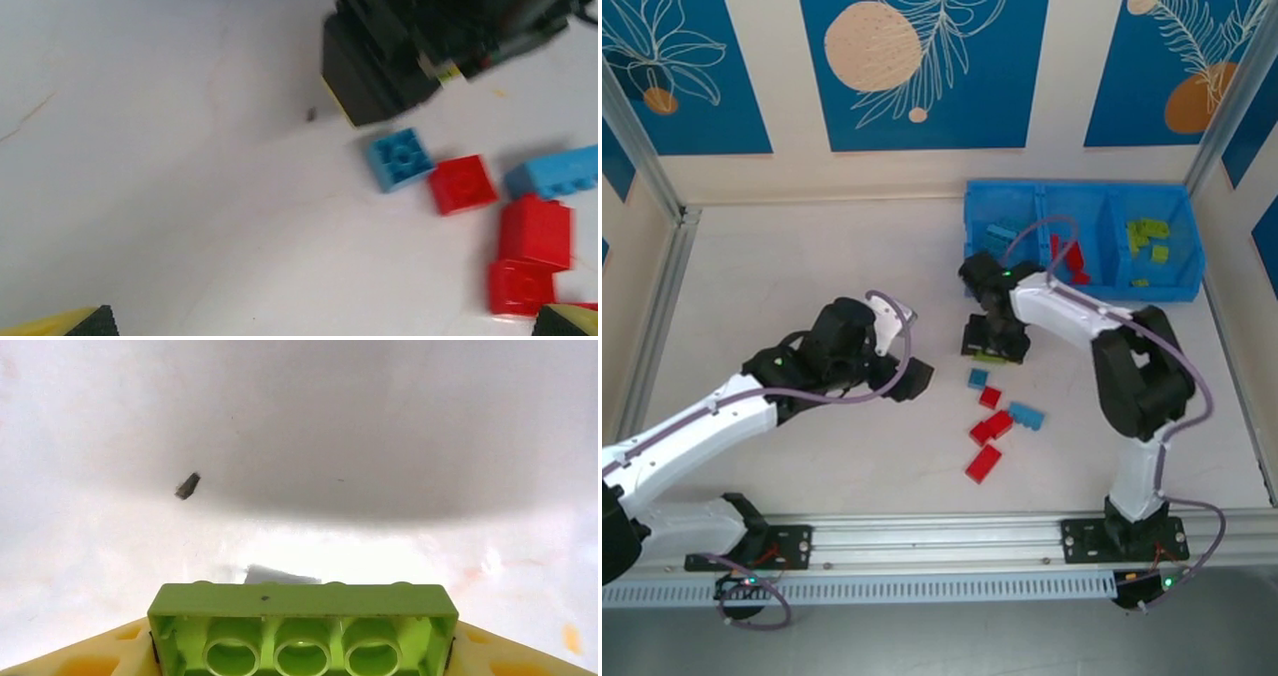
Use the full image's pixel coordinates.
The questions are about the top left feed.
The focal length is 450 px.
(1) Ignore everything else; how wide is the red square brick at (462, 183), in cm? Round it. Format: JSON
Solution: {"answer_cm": 4}
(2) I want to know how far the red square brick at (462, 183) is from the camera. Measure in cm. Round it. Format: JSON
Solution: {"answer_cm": 28}
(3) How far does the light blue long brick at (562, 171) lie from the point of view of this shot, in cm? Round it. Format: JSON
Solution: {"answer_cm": 28}
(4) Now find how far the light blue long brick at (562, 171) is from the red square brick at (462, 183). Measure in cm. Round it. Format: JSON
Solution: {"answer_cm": 6}
